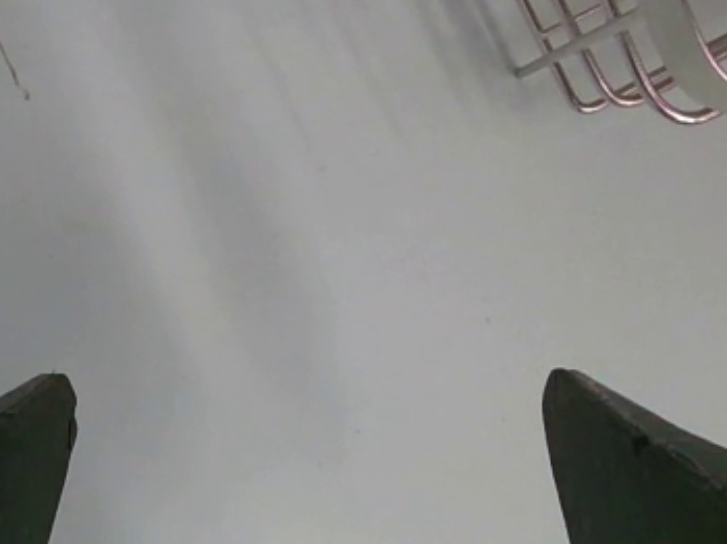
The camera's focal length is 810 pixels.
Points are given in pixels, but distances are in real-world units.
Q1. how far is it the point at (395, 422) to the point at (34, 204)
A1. Around 14.0 centimetres.

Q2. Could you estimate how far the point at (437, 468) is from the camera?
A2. It's about 28.5 centimetres away.

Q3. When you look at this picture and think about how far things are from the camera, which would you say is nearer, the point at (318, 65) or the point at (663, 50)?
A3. I'd say the point at (663, 50).

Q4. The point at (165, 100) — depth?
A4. It's about 26.1 centimetres away.

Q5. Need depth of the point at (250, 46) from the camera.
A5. Roughly 26.8 centimetres from the viewpoint.

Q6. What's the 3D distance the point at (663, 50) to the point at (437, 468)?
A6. My estimate is 15.8 centimetres.

